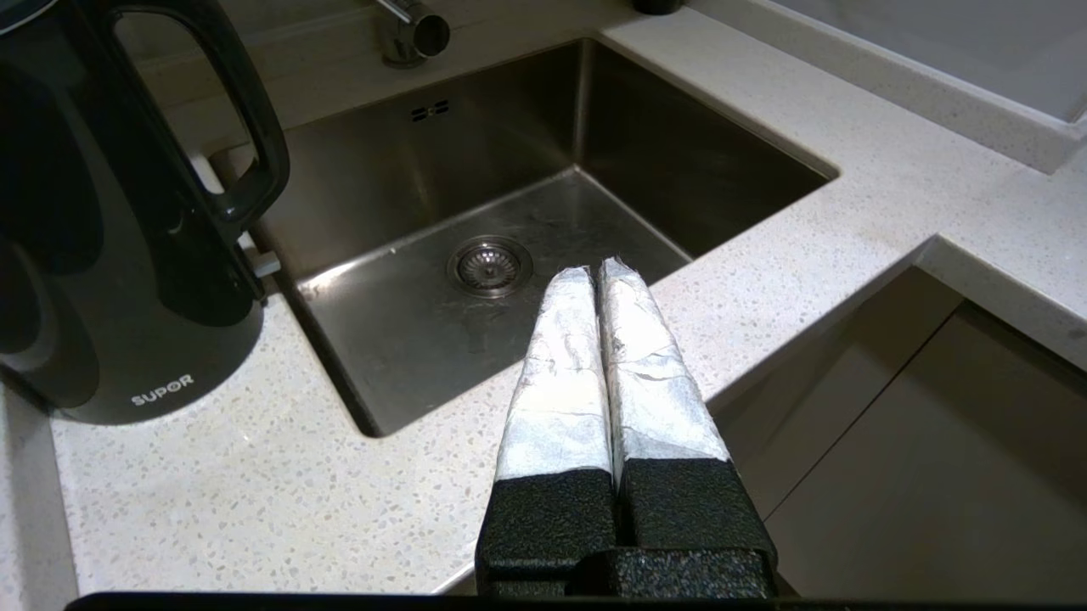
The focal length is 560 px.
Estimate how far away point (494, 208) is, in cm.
82.1
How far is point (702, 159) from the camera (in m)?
0.677
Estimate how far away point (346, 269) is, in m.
0.726
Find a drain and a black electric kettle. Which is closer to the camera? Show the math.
Drain: at (488, 270), depth ≈ 74.3 cm
Black electric kettle: at (130, 287), depth ≈ 30.1 cm
Compare the depths: 30.1 < 74.3
Answer: black electric kettle
